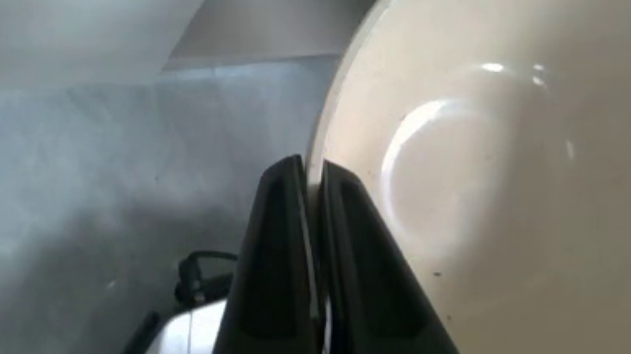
From this vantage point, how far off is pixel (124,12) in m? Number only.
Answer: 0.462
What distance is pixel (514,172) from the camera at in m? Number only.
Answer: 0.179
how far away is pixel (118,85) from the camera in this shot
(in m) Number only.
Answer: 0.732
